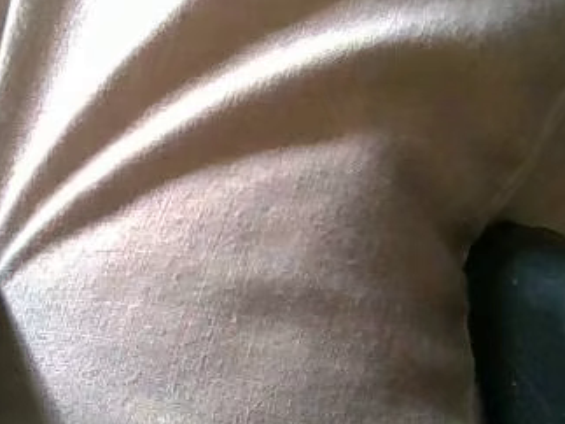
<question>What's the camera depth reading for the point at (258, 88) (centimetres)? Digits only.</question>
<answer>7.9</answer>
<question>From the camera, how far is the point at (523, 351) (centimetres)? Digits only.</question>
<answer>8.1</answer>
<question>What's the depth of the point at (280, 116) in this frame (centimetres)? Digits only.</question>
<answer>7.9</answer>
